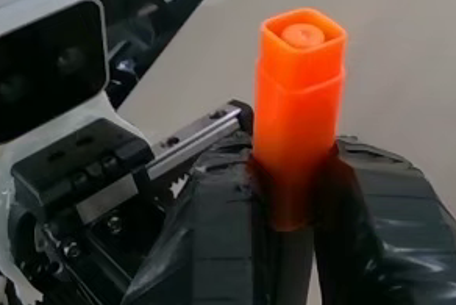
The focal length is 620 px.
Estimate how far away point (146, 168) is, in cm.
18.3
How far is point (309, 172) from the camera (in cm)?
8.7
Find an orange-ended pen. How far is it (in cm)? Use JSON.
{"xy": [300, 66], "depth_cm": 8.0}
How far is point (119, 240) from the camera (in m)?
0.177
